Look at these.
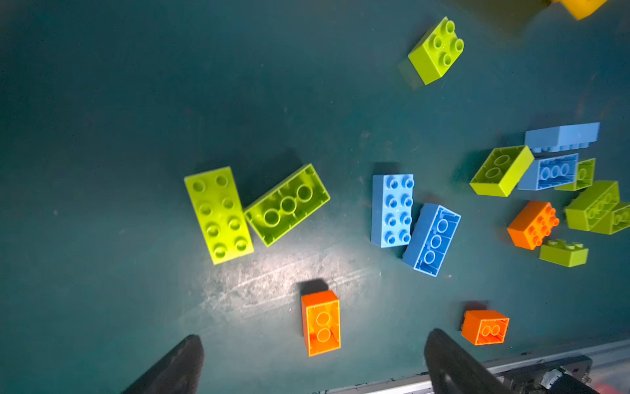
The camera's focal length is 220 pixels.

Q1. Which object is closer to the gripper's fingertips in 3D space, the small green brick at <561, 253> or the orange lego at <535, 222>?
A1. The orange lego.

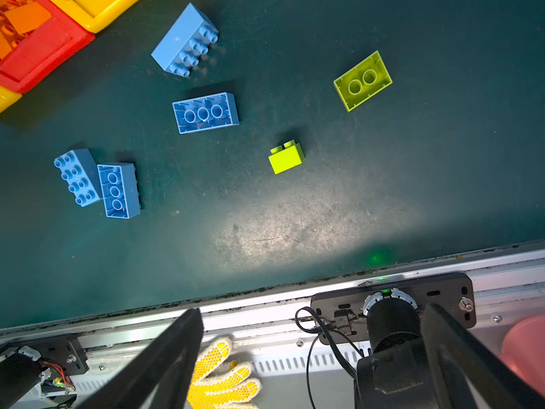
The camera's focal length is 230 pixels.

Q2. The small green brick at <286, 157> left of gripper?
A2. Yes.

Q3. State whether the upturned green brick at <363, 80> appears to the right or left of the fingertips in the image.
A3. Right.

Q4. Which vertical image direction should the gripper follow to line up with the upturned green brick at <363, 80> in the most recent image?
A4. Up.

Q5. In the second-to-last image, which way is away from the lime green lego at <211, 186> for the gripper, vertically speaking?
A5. Down.

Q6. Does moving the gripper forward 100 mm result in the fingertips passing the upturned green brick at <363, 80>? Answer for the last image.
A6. No.

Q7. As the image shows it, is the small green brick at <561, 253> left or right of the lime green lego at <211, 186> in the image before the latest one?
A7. Right.

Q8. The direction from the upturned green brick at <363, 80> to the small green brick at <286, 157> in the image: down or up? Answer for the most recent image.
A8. Down.

